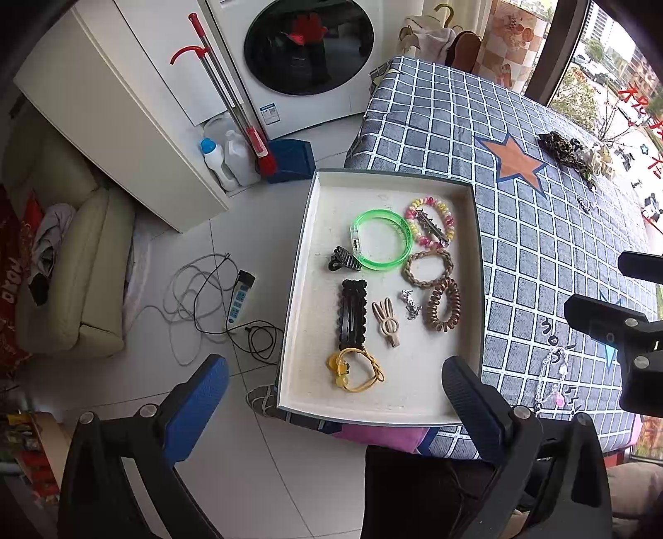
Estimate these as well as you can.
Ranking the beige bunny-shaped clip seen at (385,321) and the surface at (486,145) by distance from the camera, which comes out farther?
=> The surface at (486,145)
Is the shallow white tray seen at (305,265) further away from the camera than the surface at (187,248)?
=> No
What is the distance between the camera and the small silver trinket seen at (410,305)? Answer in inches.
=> 11.2 inches
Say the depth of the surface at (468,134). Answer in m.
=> 0.352 meters
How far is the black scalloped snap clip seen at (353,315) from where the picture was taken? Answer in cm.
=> 28.5 centimeters
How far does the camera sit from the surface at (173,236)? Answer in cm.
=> 104.8 centimeters
